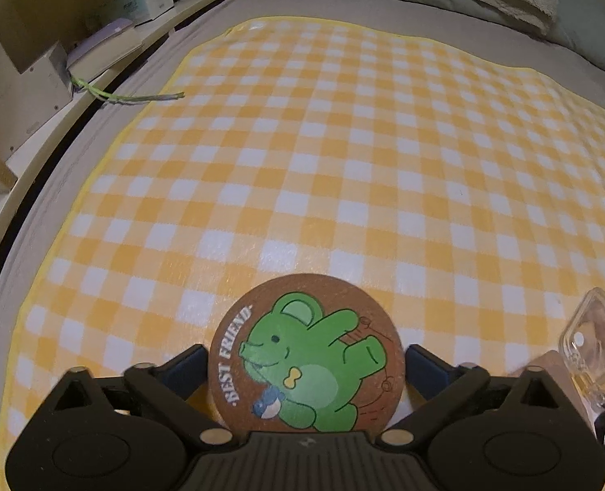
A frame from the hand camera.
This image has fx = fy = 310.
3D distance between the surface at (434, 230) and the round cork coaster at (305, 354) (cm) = 12.2
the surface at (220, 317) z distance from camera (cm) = 14.5
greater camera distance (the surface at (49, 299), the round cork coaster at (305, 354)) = surface at (49, 299)
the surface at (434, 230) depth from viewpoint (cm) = 18.0
